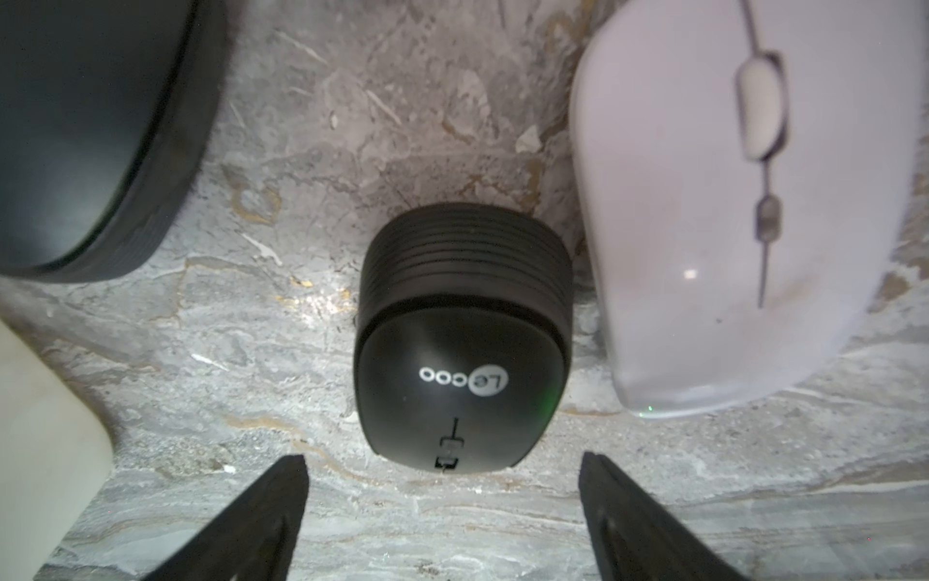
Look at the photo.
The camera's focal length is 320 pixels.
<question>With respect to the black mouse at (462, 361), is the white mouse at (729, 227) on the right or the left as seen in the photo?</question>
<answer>right</answer>
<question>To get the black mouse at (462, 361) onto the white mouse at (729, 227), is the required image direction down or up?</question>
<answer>up</answer>
